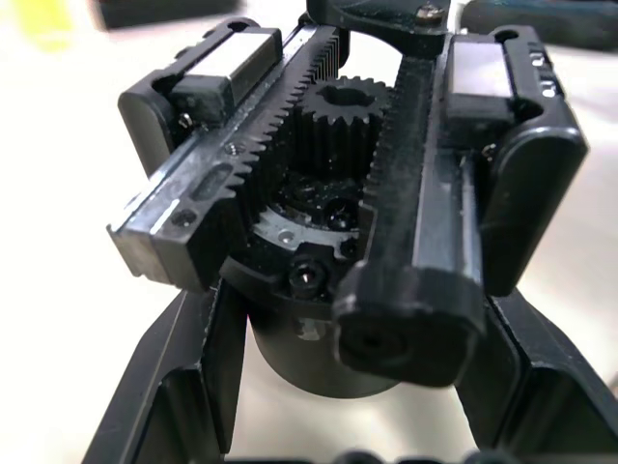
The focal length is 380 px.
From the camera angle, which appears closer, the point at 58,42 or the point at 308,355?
the point at 308,355

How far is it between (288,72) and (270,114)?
0.01 metres

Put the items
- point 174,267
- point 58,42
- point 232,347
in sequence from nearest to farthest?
point 174,267 → point 232,347 → point 58,42

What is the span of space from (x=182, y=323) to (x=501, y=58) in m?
0.07

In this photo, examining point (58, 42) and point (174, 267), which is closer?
point (174, 267)

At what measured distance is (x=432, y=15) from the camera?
2.65 inches

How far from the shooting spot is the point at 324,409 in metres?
0.10

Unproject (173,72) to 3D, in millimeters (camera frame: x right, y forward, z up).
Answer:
(-22, 61, 25)

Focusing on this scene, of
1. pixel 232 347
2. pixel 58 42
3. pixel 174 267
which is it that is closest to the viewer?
pixel 174 267

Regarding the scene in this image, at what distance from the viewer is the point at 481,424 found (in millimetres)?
69

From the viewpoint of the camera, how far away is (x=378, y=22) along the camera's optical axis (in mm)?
69

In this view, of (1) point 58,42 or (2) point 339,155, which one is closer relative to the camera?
(2) point 339,155

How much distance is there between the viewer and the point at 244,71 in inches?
2.46

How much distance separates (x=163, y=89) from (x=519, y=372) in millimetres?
73

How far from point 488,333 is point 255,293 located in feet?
0.13

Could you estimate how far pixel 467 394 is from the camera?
7.3cm

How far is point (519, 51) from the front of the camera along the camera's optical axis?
63 mm

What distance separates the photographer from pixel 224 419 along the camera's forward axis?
66 mm

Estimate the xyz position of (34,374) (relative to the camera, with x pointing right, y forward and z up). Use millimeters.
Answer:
(-81, 112, -43)

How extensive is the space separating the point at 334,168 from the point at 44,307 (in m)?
0.12

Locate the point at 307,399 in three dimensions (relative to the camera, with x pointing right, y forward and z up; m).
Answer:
(0.000, 0.099, -0.044)

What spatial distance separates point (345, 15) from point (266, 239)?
4.9 cm

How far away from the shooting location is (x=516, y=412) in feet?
0.20
